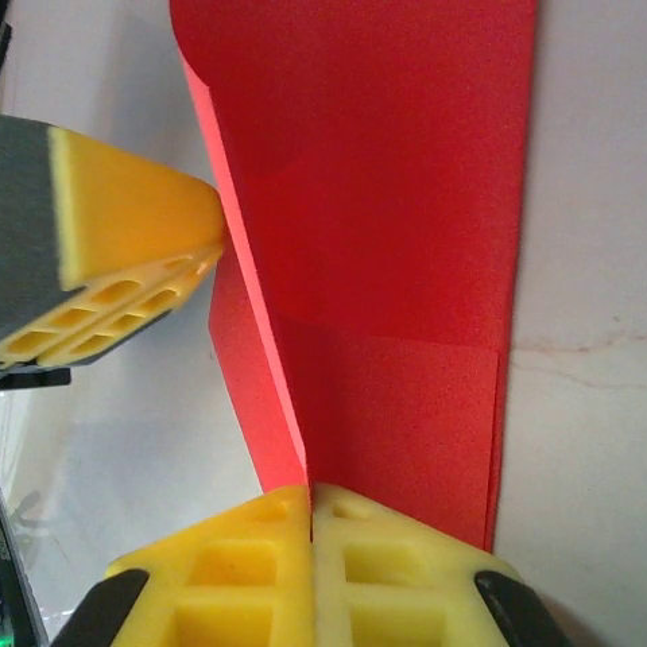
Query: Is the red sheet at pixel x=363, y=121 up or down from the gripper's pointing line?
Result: Go up.
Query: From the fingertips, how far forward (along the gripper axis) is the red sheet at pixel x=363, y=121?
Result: 4.2cm or so.
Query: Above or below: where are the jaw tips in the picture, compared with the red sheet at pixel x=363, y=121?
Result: In the picture, the jaw tips are below the red sheet at pixel x=363, y=121.
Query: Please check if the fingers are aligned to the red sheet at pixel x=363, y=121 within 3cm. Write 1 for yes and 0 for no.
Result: 0
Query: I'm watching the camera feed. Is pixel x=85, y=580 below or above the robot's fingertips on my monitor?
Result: Pixel x=85, y=580 appears below the robot's fingertips in the image.
